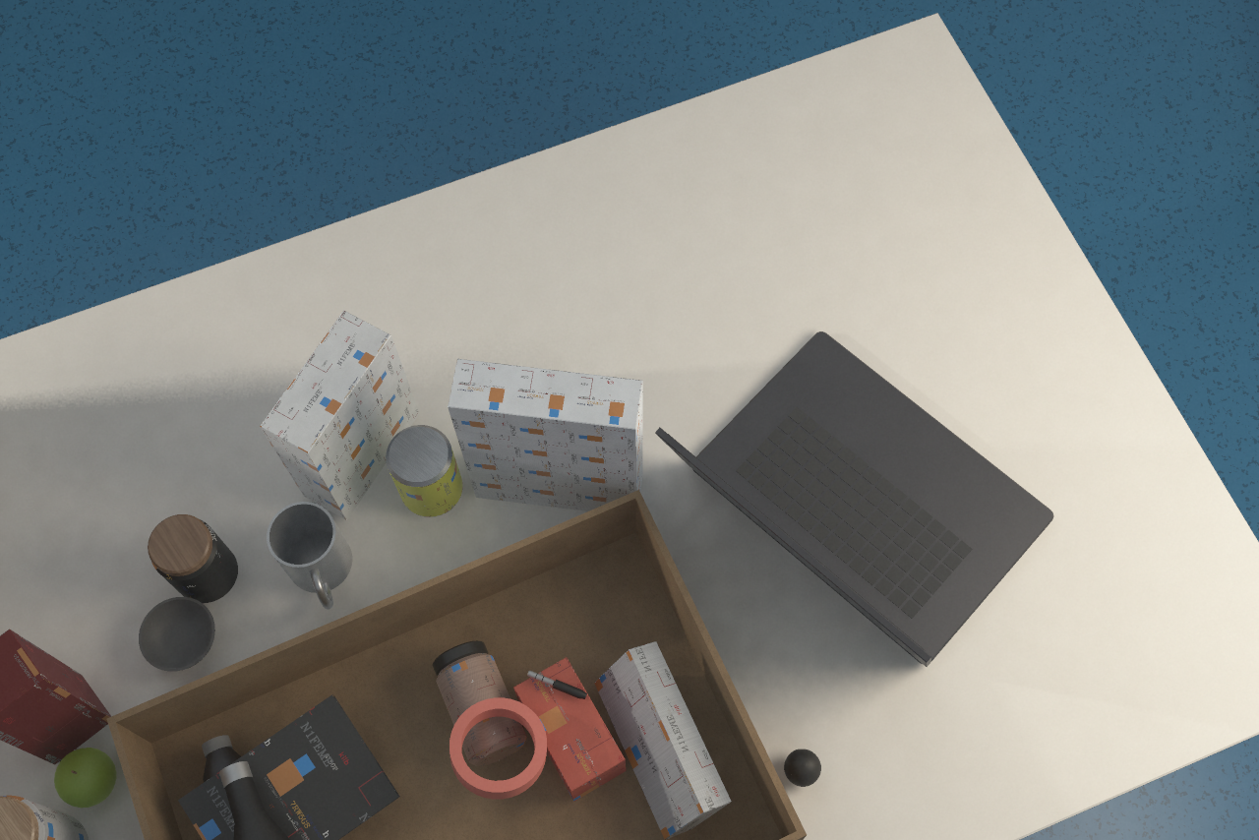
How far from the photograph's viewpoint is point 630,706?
1.546 metres

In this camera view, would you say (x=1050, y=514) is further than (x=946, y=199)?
No

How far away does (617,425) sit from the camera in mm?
1447

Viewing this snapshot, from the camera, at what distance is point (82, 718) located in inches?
60.93

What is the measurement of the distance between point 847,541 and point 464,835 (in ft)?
1.761

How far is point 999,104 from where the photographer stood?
8.643 feet

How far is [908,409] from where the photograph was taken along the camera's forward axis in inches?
68.15

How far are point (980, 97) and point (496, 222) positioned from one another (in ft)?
2.165

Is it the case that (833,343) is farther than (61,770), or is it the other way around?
(833,343)

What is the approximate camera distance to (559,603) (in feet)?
5.418

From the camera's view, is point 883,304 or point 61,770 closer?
point 61,770

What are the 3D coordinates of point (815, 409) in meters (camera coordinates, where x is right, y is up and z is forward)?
(0.222, 0.012, 1.732)

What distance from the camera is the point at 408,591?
1.537 metres

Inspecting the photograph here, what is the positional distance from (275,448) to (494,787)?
42.9 cm

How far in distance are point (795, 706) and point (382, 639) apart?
0.466 meters

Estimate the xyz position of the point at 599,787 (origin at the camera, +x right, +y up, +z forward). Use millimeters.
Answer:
(-32, -398, 1571)

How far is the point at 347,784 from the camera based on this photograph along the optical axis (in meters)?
1.509
